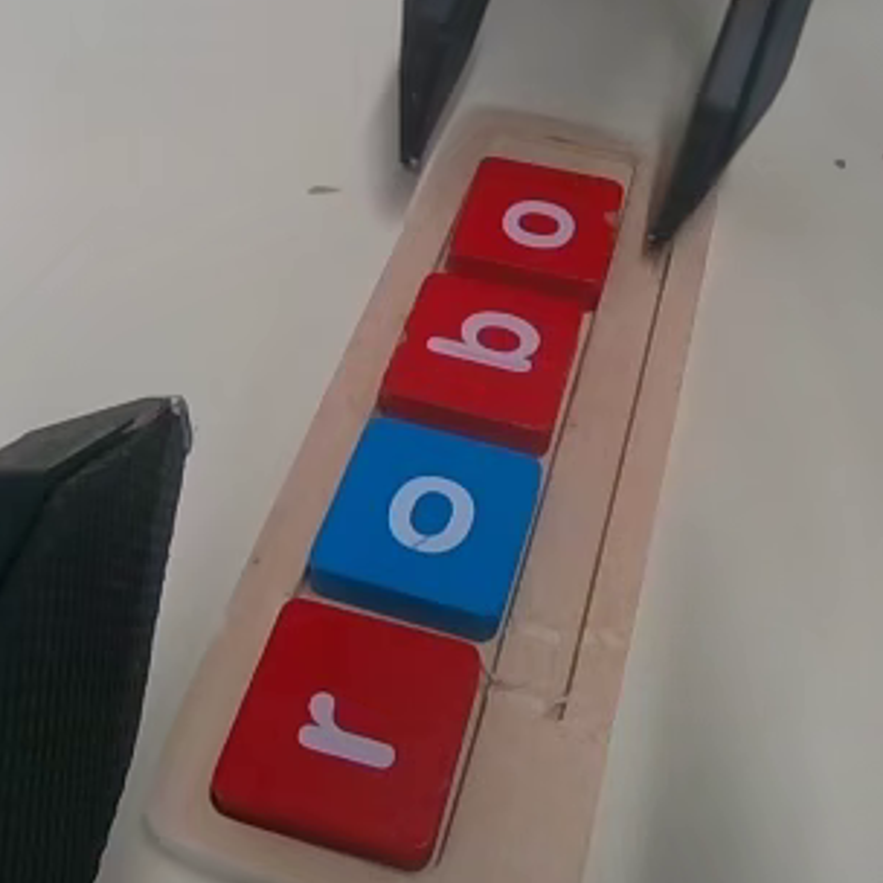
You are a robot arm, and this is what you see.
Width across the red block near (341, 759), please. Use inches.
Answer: About 1.2 inches
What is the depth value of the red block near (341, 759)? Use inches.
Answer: About 6.1 inches
